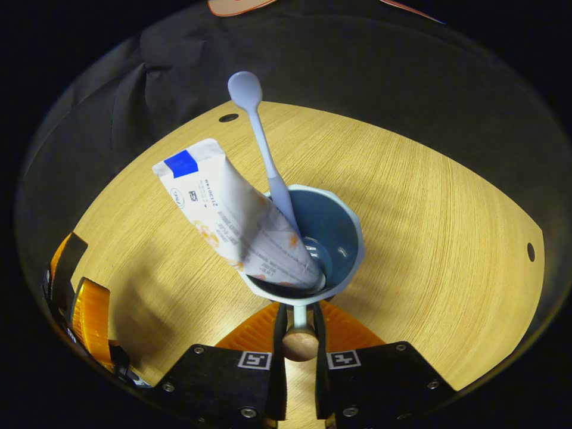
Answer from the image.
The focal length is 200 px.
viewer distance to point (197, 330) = 17.8 cm
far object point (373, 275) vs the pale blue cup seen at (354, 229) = point (373, 275)
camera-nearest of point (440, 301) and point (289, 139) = point (440, 301)
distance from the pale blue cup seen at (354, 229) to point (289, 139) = 32.5 cm
